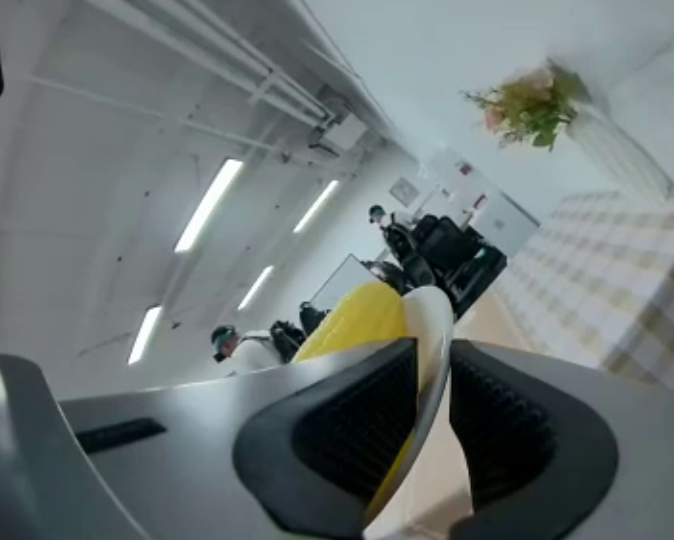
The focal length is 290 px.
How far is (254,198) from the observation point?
173.21 inches

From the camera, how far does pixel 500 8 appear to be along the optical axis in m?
0.265

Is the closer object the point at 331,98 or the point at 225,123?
the point at 225,123

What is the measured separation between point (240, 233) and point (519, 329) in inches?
185.52

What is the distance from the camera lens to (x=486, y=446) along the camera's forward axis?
8.8cm

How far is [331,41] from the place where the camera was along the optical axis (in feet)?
4.650

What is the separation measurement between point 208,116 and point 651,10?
3.477 meters

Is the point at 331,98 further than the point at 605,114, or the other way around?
the point at 331,98

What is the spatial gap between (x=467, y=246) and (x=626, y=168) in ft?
8.355

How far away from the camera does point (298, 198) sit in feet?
16.549

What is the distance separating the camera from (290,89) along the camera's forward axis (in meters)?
2.414

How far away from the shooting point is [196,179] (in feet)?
11.121

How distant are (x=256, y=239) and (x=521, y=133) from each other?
513.9cm

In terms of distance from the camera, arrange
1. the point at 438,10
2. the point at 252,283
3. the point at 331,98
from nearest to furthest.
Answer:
the point at 438,10 → the point at 331,98 → the point at 252,283

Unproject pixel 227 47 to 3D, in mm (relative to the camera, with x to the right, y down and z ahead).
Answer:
(-816, -1346, 1583)

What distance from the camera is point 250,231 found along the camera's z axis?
4932 mm

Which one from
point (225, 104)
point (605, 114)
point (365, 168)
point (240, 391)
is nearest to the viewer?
point (240, 391)

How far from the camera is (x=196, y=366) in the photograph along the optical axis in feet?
18.618

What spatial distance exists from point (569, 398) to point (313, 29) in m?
2.057

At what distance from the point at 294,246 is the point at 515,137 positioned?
5.045 metres

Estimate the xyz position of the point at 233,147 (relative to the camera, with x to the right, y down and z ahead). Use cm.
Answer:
(-131.3, -139.1, 339.7)

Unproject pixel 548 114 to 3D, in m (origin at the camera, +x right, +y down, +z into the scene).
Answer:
(0.297, -0.219, 0.300)

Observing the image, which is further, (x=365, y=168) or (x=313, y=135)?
(x=365, y=168)
